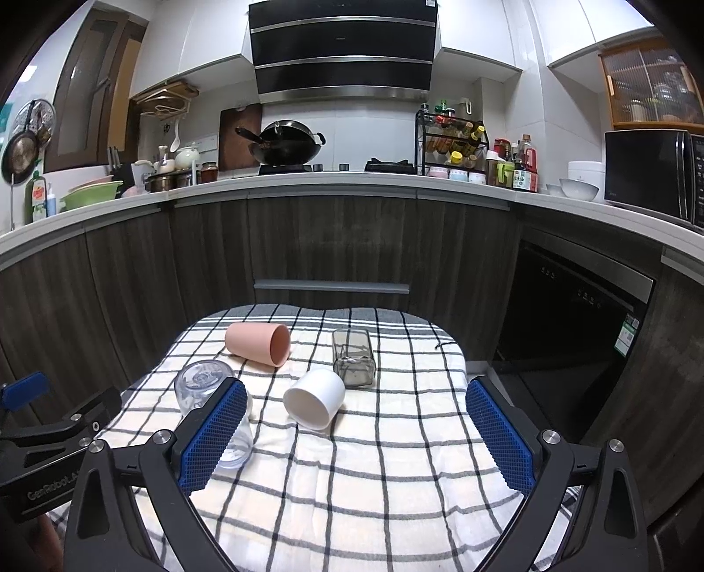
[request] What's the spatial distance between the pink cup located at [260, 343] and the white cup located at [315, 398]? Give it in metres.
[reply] 0.164
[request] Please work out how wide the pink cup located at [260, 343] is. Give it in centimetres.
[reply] 6.8
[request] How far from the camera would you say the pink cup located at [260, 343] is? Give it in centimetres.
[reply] 42.0
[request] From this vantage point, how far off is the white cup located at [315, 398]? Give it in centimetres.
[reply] 30.6
